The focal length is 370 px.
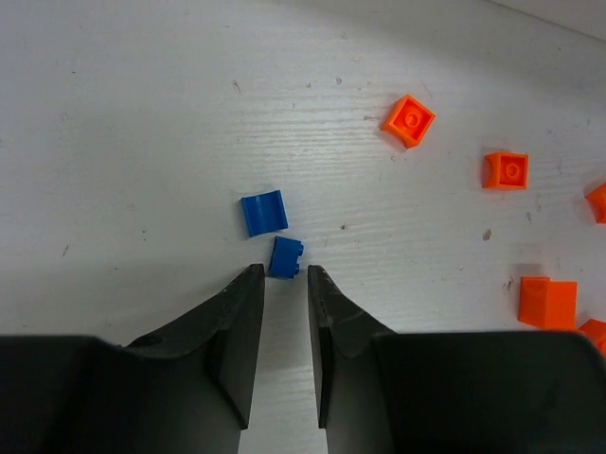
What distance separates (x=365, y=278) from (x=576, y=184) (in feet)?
0.388

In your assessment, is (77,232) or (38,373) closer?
(38,373)

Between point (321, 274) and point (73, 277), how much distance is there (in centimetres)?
9.5

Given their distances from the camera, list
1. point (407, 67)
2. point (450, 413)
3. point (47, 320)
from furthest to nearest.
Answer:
point (407, 67)
point (47, 320)
point (450, 413)

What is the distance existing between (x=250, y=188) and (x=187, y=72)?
0.052 m

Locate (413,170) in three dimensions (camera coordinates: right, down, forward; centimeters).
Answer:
(4.8, -2.8, 16.5)

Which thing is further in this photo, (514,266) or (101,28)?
(514,266)

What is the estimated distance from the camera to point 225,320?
88 millimetres

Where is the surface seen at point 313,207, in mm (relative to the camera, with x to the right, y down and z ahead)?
(4, -11, 157)

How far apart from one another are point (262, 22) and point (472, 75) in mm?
98

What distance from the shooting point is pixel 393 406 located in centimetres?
3.3

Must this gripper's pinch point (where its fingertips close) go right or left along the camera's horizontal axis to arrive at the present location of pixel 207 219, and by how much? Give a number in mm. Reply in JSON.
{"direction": "left", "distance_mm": 33}

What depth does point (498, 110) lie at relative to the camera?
0.566ft

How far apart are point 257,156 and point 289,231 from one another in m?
0.033

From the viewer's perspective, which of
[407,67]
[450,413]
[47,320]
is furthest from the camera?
[407,67]

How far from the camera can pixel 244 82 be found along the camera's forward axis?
15.0cm

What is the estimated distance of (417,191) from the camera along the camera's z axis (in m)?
0.166

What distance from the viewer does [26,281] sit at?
0.450ft

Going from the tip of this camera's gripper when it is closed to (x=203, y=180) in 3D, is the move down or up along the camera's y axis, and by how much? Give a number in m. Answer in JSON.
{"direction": "up", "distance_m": 0.037}

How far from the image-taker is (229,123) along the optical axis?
149 mm

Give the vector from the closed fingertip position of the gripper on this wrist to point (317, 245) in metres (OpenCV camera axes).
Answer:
(0.011, -0.011, 0.009)

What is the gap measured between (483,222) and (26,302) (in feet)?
0.636

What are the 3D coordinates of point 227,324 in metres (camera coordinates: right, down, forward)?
(-0.018, 0.021, 0.085)

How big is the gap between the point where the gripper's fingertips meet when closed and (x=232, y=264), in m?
0.024

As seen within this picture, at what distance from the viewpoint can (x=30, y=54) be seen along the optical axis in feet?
0.443

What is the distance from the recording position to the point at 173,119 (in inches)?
5.72

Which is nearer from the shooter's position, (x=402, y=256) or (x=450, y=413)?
(x=450, y=413)
